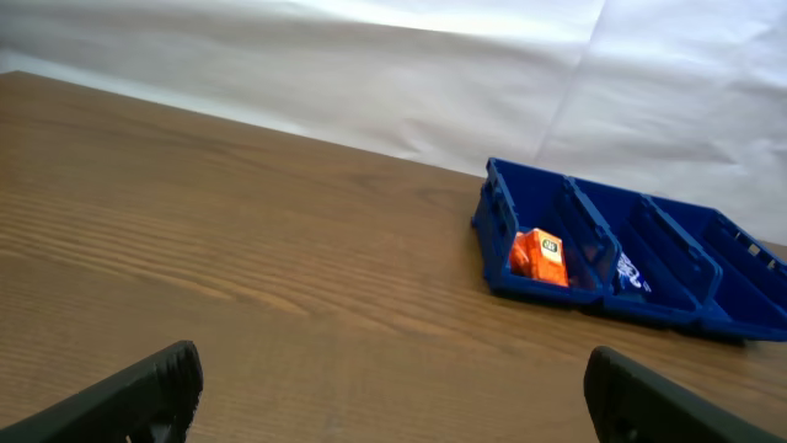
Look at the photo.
Of the blue candy wrapper at (632, 287) and the orange box at (536, 259), the one the claw is nearest to is the orange box.
With respect to the fingers, the blue tray at (715, 276) is located on the right.
The along-axis distance from the fingertips to the blue tray at (715, 276) works out to 24.7 centimetres.
